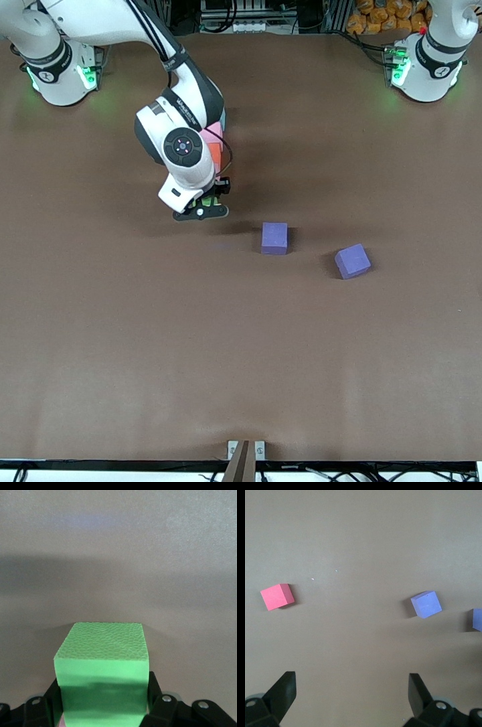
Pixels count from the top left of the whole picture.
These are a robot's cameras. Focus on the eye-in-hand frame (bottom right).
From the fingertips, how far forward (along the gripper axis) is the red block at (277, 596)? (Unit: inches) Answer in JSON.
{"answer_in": 14.7}
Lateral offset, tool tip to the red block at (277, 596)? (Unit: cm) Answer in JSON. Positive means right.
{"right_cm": -23.3}
